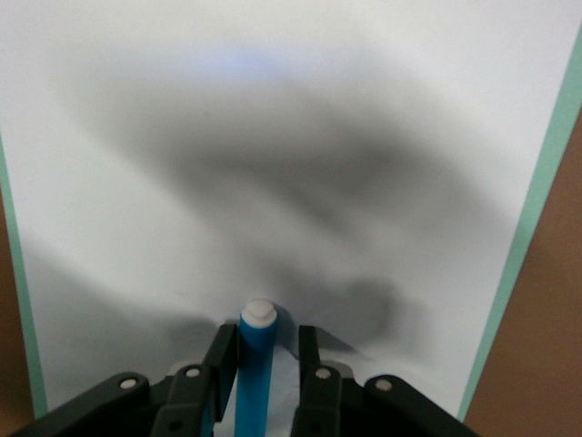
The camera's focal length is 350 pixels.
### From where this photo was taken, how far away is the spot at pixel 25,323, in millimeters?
approx. 173mm

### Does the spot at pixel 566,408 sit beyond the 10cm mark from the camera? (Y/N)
Y

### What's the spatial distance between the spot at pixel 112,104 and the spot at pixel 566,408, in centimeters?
approx. 24.2cm

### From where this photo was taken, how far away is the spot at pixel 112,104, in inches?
approx. 5.4in

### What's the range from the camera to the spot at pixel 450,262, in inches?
approx. 5.7in

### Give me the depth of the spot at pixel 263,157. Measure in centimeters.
approx. 13.8cm

